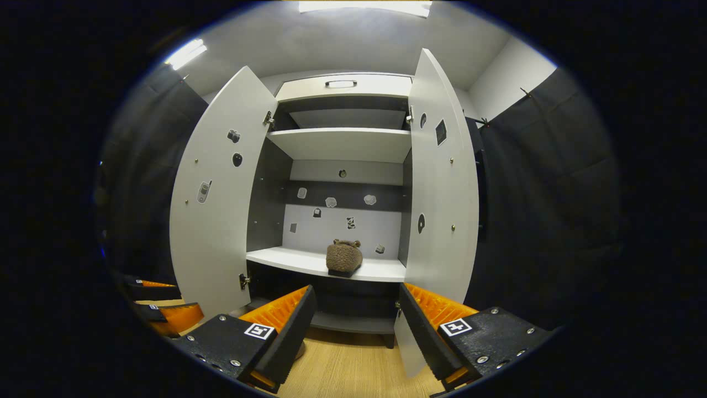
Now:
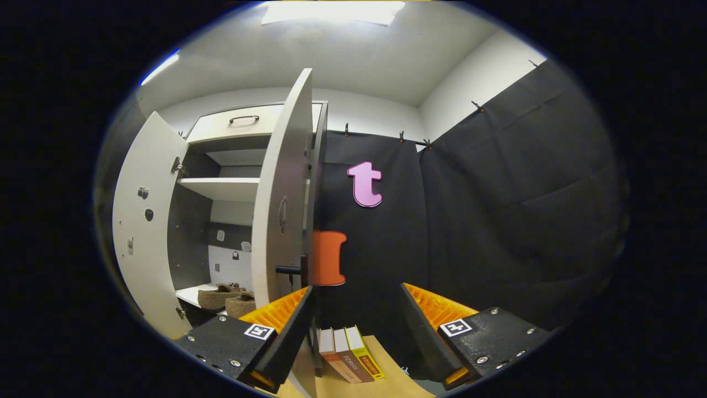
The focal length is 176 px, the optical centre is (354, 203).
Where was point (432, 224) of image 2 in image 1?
[494, 194]
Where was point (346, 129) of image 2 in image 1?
hidden
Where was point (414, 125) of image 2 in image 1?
[468, 106]
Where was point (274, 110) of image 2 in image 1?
[369, 77]
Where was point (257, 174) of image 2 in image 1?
[345, 136]
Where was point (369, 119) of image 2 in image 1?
hidden
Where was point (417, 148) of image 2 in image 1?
[477, 125]
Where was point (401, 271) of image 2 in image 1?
hidden
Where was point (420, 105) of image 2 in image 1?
[469, 89]
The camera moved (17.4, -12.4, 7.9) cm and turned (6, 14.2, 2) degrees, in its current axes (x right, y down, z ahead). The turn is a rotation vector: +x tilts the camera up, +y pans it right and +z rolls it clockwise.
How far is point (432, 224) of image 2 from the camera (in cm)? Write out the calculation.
In image 1: (494, 194)
Lens distortion: too large to triangulate
Depth: about 88.0 cm
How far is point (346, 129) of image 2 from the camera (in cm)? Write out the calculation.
In image 1: hidden, so can't triangulate
Depth: about 102.6 cm
